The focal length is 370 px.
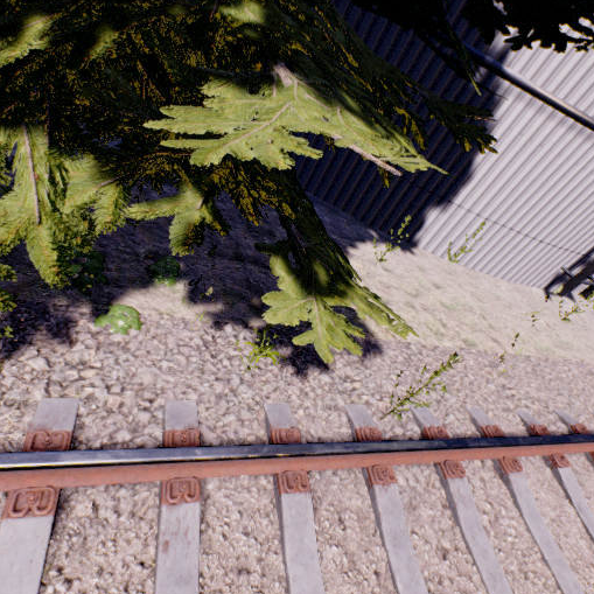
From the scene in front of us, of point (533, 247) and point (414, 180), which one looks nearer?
point (414, 180)

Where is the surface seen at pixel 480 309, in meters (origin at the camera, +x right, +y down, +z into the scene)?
(2.95, 0.19, 6.02)

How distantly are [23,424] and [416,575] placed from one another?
2741 millimetres

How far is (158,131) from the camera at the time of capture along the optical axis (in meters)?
2.75

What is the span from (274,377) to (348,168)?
3.92 meters

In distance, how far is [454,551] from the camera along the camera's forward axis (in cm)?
297

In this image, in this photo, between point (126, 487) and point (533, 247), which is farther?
point (533, 247)

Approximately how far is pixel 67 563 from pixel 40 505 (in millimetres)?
325

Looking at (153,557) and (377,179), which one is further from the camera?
(377,179)

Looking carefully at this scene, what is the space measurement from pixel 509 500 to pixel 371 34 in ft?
18.2

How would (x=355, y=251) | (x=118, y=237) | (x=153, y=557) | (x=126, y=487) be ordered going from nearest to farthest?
(x=153, y=557) < (x=126, y=487) < (x=118, y=237) < (x=355, y=251)

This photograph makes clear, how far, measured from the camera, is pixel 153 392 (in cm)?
279

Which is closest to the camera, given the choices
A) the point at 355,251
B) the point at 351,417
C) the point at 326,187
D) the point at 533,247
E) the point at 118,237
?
the point at 351,417

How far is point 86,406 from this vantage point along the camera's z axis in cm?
252

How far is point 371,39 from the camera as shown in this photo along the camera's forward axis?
4.77 m

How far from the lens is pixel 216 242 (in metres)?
4.43

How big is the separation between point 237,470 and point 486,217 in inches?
221

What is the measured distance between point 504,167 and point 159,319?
17.6 feet

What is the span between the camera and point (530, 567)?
124 inches

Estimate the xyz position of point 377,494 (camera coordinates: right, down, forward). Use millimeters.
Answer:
(603, 1467, 2898)

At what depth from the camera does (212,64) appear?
3.23 meters

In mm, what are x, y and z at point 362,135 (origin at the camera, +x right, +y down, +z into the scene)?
(329, -814, 1829)

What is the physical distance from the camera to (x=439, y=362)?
4568mm
